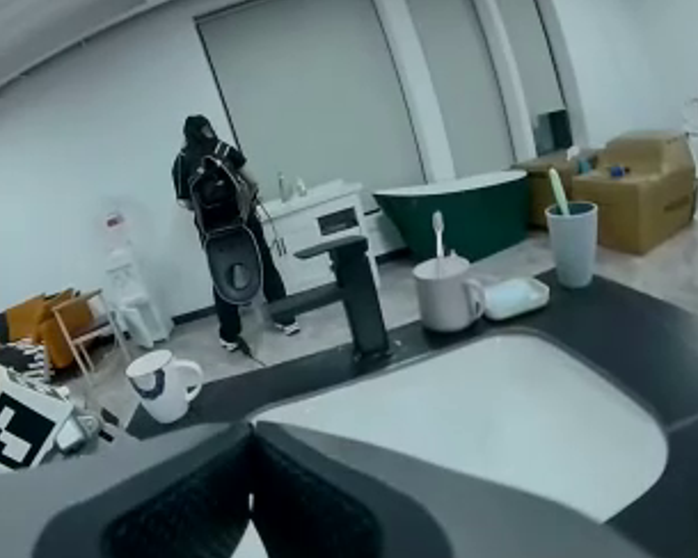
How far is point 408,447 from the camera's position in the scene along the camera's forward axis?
36.8cm

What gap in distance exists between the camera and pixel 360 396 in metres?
0.454

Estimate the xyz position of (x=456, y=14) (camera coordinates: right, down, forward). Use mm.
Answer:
(1158, -2450, 2845)

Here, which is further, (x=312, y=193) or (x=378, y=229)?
(x=378, y=229)

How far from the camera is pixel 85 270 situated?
2.555m

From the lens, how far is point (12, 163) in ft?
6.877

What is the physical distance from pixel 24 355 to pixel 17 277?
38.27 inches

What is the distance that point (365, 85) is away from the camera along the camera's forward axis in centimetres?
287.0

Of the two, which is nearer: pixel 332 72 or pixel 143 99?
pixel 143 99

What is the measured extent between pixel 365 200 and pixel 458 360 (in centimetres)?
279.6

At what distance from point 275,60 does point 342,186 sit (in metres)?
1.289

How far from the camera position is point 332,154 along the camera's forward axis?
9.741 feet

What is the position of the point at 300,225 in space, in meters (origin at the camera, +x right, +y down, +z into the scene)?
(-0.335, -0.385, 2.442)

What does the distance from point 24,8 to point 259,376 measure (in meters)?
3.078

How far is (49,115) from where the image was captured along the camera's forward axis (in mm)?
2096

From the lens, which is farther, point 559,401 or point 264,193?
point 264,193

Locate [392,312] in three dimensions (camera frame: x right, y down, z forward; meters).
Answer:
(0.284, 0.215, 2.308)

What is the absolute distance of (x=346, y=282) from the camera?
47.9 cm

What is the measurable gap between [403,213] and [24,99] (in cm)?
350.7

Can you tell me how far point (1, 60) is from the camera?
1.639 metres

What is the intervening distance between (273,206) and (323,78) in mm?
1297
